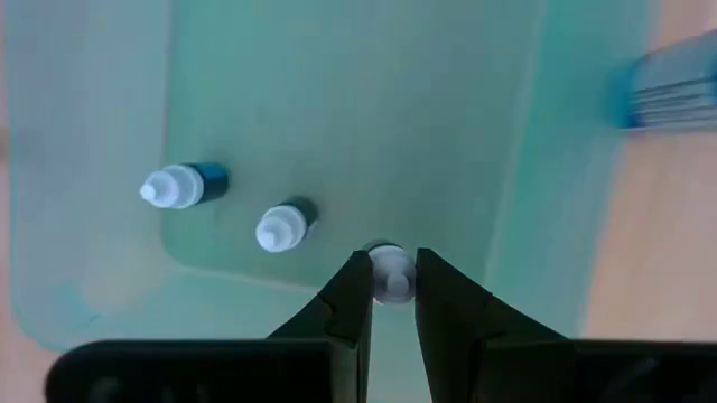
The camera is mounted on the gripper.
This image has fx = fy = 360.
Cutting the photo along a vertical line between the small bottle at x=183, y=185 and the white cap at x=394, y=264, which half, right or left, would the white cap at x=394, y=264 end up in?
=> right
Suppose the small bottle at x=183, y=185 gets towed away from the white cap at x=394, y=264. Which side of the small bottle at x=183, y=185 is at the back, right or left?
=> right
